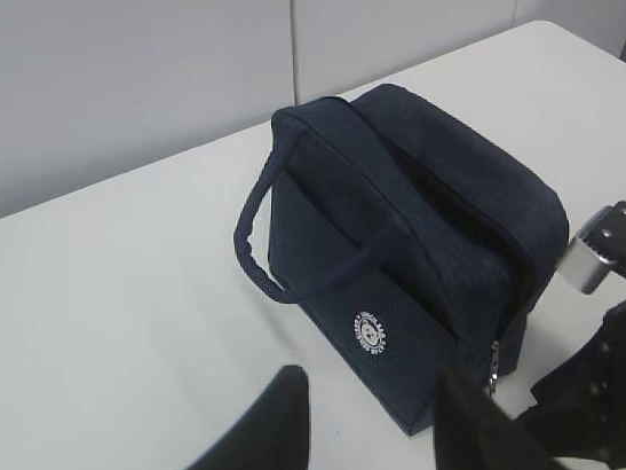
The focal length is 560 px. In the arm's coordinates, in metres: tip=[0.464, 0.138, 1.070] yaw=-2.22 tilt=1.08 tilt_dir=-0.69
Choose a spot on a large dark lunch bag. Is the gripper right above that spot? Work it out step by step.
Large dark lunch bag: at (419, 247)
Spot straight below the gripper: below the picture
Gap right in the picture ≈ 0.040 m
Gap up in the picture ≈ 0.169 m
Picture right, in the arm's axes = (cos(yaw), sin(yaw)) = (cos(-2.22), sin(-2.22)) = (-0.605, -0.797)
Picture up, in the arm's axes = (-sin(yaw), cos(yaw)) = (0.797, -0.605)
Move = gap right × picture right + gap up × picture up = 0.040 × (-0.605, -0.797) + 0.169 × (0.797, -0.605) = (0.110, -0.134) m
Goal = tip + move = (0.464, 0.138) + (0.110, -0.134) = (0.574, 0.004) m
Distance to move = √(0.110² + (-0.134)²) = 0.173 m
Lined up (within 0.02 m)? 0.173 ≥ 0.02, so no
